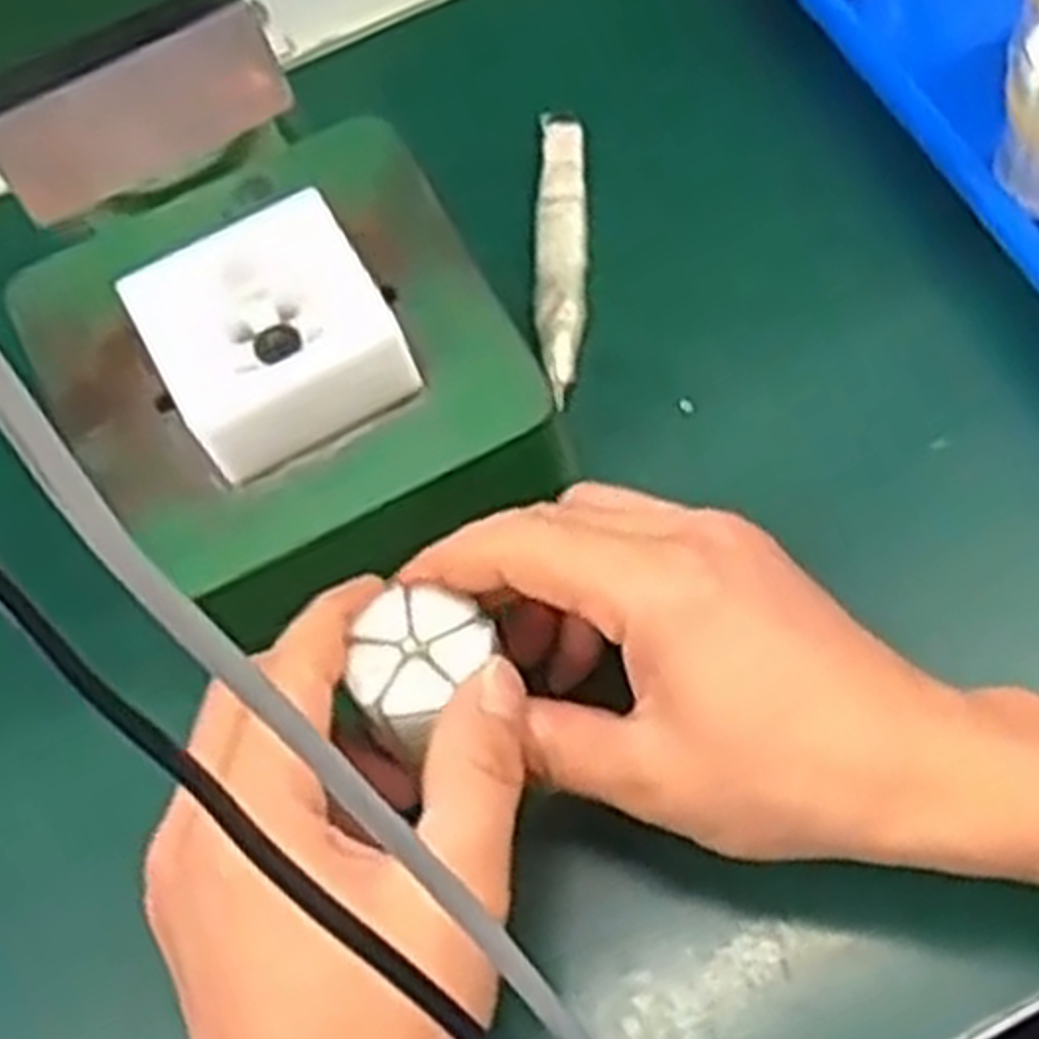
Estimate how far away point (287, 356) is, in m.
0.392
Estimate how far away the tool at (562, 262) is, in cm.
47.7
